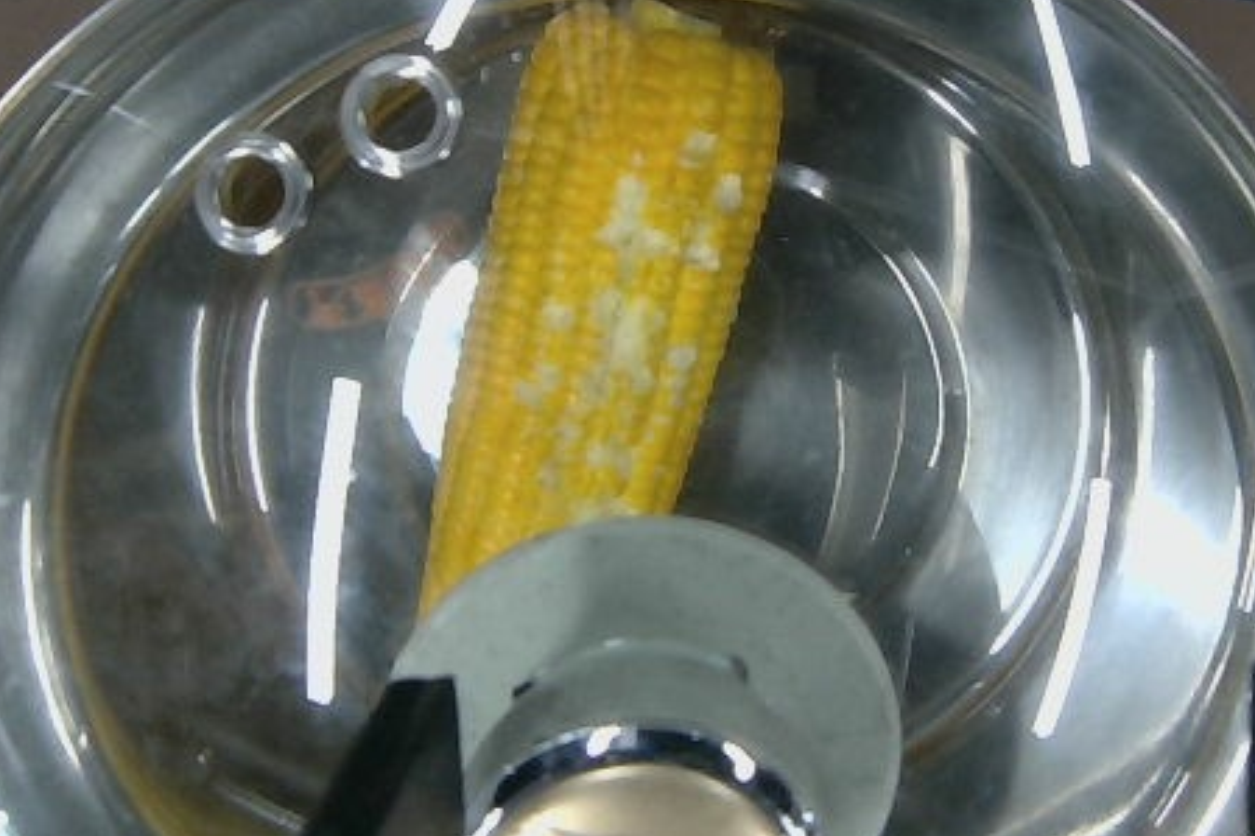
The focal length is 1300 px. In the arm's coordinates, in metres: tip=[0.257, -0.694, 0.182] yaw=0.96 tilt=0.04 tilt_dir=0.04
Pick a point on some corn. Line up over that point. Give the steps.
Corn: pixel (647, 116)
Where the gripper would land: (835, 645)
Error right in the image ≈ -0.027 m
Error up in the image ≈ 0.067 m
Image right, in the arm's axes = (cos(yaw), sin(yaw)) = (cos(0.96), sin(0.96)) = (0.574, 0.819)
Image up, in the arm's axes = (-sin(yaw), cos(yaw)) = (-0.819, 0.574)
Move = error right × image right + error up × image up = -0.027 × (0.574, 0.819) + 0.067 × (-0.819, 0.574) = (-0.070, 0.016) m
Target = tip + move = (0.257, -0.694) + (-0.070, 0.016) = (0.187, -0.678) m
Length of the move = √((-0.070)² + 0.016²) = 0.072 m
Lined up before the move (within 0.02 m)? 0.072 ≥ 0.02, so no
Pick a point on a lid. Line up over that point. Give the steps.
Lid: pixel (1052, 395)
Where the gripper would land: (835, 645)
Error right in the image ≈ 0.058 m
Error up in the image ≈ 0.001 m
Image right, in the arm's axes = (cos(yaw), sin(yaw)) = (cos(0.96), sin(0.96)) = (0.574, 0.819)
Image up, in the arm's axes = (-sin(yaw), cos(yaw)) = (-0.819, 0.574)
Move = error right × image right + error up × image up = 0.058 × (0.574, 0.819) + 0.001 × (-0.819, 0.574) = (0.032, 0.048) m
Target = tip + move = (0.257, -0.694) + (0.032, 0.048) = (0.289, -0.646) m
Length of the move = √(0.032² + 0.048²) = 0.058 m
Lined up before the move (within 0.02 m)? 0.058 ≥ 0.02, so no
